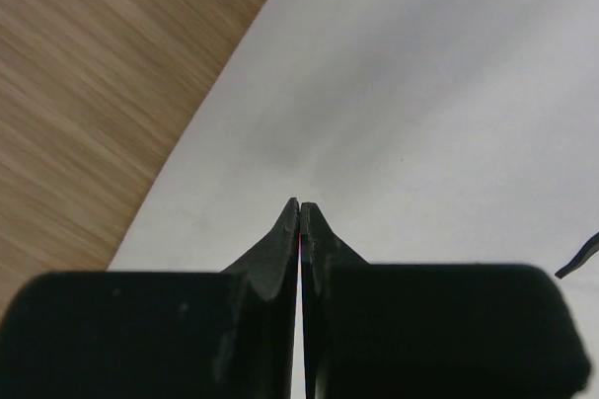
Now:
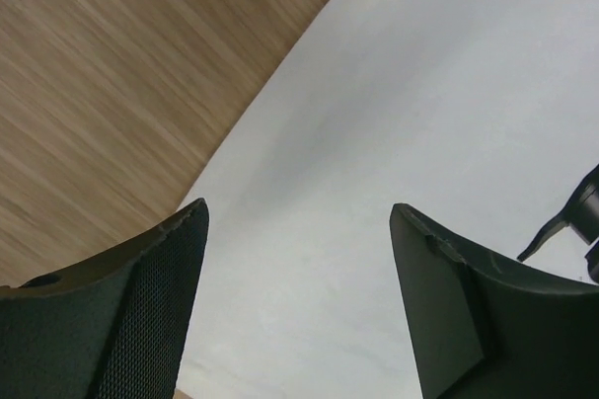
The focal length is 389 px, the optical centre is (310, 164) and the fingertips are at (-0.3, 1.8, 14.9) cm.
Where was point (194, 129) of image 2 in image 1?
[135, 140]
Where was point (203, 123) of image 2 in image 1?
[145, 132]
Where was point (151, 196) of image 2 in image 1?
[95, 222]
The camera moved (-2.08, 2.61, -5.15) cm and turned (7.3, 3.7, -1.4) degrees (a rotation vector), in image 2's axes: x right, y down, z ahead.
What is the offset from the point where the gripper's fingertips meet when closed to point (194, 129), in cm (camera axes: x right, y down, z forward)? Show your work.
In image 1: (135, 140)
Lens distortion: small
Without the rotation = (135, 140) rotated by (-7.3, -3.7, 1.4) degrees = (104, 185)
Parallax in x = 104 - 194 = -90 px
Pixels from centre = 104 - 310 = -206 px
Depth = (focal length * move right - pixels from centre * move ahead) / parallax = (389 * (-2.08) - (-206) * (-5.15)) / (-90) = (-809.12 - 1060.9) / (-90) = -1870.02 / (-90) = 20.8 cm
Right of the camera = (x - centre x) * depth / focal length = (194 - 310) * 20.8 / 389 = -6.2 cm
Down from the camera = (y - centre y) * depth / focal length = (129 - 164) * 20.8 / 389 = -1.9 cm
From the fingertips = (right, down, depth) - fingertips = (-6.2, -1.9, 20.8) - (-0.3, 1.8, 14.9) = (-5.9, -3.7, 5.9) cm
Between the fingers? no
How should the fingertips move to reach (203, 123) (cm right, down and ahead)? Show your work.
In image 1: (145, 132)
Lens distortion: small
Without the rotation = (145, 132) rotated by (-7.3, -3.7, 1.4) degrees = (115, 177)
Parallax in x = 115 - 203 = -88 px
Pixels from centre = 115 - 310 = -195 px
Depth = (focal length * move right - pixels from centre * move ahead) / parallax = (389 * (-2.08) - (-195) * (-5.15)) / (-88) = (-809.12 - 1004.25) / (-88) = -1813.37 / (-88) = 20.6 cm
Right of the camera = (x - centre x) * depth / focal length = (203 - 310) * 20.6 / 389 = -5.7 cm
Down from the camera = (y - centre y) * depth / focal length = (123 - 164) * 20.6 / 389 = -2.2 cm
From the fingertips = (right, down, depth) - fingertips = (-5.7, -2.2, 20.6) - (-0.3, 1.8, 14.9) = (-5.4, -4.0, 5.7) cm
Between the fingers? no
